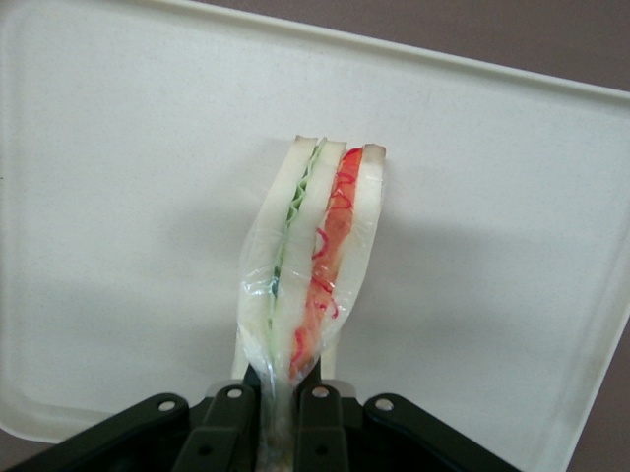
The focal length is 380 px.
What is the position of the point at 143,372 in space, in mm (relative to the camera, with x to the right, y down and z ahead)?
(-110, 83, 240)

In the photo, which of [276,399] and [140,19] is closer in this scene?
[276,399]

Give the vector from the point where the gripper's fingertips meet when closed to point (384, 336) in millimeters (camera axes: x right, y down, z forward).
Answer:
(53, 7, 73)

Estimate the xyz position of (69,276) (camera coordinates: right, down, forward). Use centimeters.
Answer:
(-14.7, 2.1, 22.5)

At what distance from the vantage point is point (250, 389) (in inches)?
4.67

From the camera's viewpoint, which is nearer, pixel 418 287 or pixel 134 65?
pixel 134 65

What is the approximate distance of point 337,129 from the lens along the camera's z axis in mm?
207

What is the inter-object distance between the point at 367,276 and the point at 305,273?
0.300 feet

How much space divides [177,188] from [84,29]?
0.090m

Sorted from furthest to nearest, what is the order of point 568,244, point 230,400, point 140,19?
point 568,244, point 140,19, point 230,400

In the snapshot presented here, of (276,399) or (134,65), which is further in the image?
(134,65)

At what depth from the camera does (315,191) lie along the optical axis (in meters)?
0.160

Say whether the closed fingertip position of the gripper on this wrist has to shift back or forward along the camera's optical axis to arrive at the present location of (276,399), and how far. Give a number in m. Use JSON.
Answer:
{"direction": "back", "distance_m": 0.038}

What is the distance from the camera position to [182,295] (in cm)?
22.9

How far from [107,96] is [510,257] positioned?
24.3 centimetres

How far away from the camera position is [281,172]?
6.71 inches

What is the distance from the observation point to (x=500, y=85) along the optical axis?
0.666 feet

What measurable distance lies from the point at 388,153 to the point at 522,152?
0.075m

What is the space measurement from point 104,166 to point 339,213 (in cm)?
14.2

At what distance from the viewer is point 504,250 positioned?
0.737ft

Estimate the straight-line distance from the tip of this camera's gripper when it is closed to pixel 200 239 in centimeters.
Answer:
9.6

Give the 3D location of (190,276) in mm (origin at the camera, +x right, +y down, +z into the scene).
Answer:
(-75, 21, 226)

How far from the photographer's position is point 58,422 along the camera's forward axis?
247mm

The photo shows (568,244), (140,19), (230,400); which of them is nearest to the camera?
(230,400)

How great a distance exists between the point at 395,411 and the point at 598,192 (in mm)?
194

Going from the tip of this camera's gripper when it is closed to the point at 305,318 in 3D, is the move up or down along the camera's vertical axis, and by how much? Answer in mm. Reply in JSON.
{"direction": "up", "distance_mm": 25}

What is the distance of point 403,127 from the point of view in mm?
207
